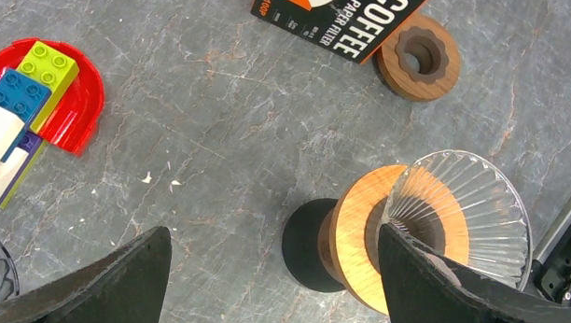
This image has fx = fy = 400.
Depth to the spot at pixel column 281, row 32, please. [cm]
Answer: ~44 cm
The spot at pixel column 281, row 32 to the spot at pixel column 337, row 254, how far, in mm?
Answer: ~273 mm
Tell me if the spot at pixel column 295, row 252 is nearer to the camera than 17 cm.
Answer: No
